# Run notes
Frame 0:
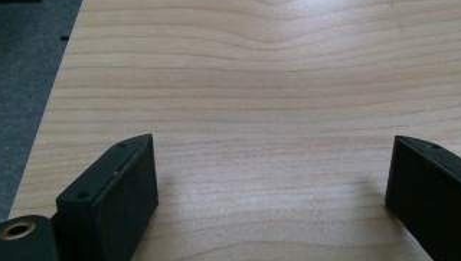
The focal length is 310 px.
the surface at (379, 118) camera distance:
11.6 centimeters.
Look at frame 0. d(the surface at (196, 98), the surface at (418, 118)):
8.6 centimeters.
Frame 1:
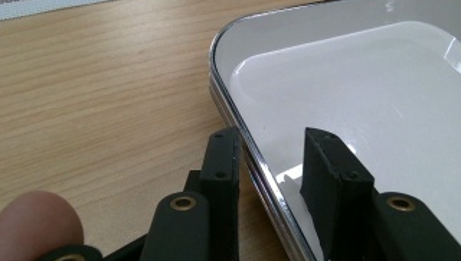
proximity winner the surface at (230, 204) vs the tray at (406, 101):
The surface at (230, 204).
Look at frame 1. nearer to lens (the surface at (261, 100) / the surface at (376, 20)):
The surface at (261, 100).
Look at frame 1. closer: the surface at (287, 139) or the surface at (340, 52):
The surface at (287, 139).
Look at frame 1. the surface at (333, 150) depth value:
8.1 centimeters.
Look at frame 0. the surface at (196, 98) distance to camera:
12.4 centimeters.
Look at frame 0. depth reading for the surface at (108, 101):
12.5 centimeters.
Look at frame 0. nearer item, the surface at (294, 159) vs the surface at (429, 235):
The surface at (429, 235).
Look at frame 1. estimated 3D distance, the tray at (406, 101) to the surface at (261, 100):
7.7 centimeters.
